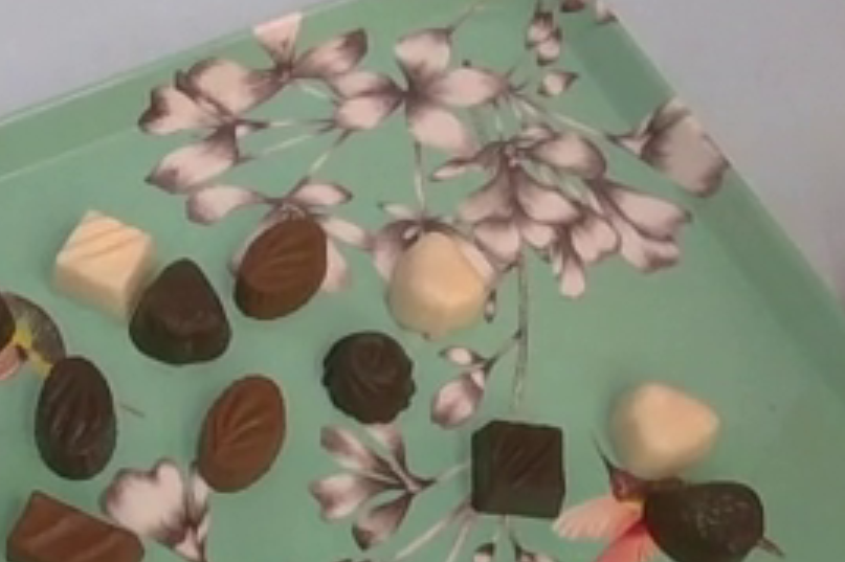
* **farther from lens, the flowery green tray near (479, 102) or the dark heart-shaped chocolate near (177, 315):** the flowery green tray
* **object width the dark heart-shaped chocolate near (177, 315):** 2.9 centimeters
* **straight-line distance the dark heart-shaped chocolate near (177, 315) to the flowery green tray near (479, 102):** 14.8 centimeters
